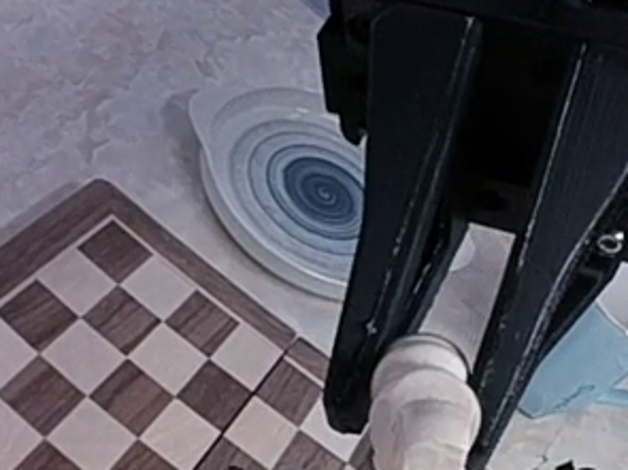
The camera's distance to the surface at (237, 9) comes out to 65 cm.
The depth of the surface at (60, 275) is 37 cm.
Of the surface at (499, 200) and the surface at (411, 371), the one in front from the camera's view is the surface at (411, 371).
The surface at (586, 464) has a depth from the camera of 47 cm.
